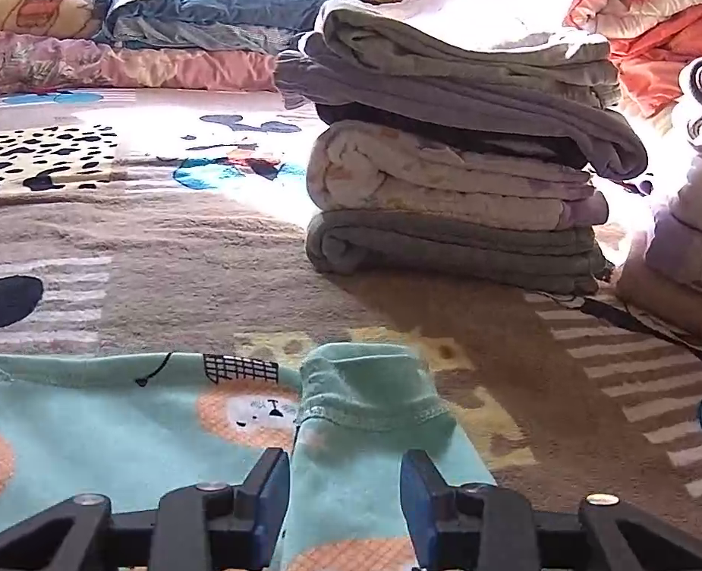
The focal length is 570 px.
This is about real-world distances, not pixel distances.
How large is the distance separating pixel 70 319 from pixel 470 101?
0.992ft

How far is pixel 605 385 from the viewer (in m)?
0.343

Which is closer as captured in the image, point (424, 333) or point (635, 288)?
point (424, 333)

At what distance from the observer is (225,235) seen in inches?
17.43

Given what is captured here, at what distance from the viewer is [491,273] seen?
43.5cm

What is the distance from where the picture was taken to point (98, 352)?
29.3cm

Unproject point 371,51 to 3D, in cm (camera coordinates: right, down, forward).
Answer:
(1.4, -15.6, 35.3)

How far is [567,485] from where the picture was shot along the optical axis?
0.850 ft

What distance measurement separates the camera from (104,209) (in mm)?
474

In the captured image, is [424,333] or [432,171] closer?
[424,333]

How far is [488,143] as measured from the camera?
16.48 inches

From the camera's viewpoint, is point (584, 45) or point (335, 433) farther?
point (584, 45)

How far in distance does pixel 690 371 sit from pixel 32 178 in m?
0.636

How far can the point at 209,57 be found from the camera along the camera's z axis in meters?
1.063

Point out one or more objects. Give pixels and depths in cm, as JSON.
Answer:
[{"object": "brown cartoon-print blanket", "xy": [206, 269], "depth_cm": 39.3}, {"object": "mint-green lion-print cotton garment", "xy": [161, 421], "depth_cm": 24.3}]

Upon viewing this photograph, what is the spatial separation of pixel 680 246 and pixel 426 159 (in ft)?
0.729

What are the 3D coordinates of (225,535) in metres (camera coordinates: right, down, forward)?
(-0.021, 0.042, 0.088)

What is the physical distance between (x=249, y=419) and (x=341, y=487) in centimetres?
6.6
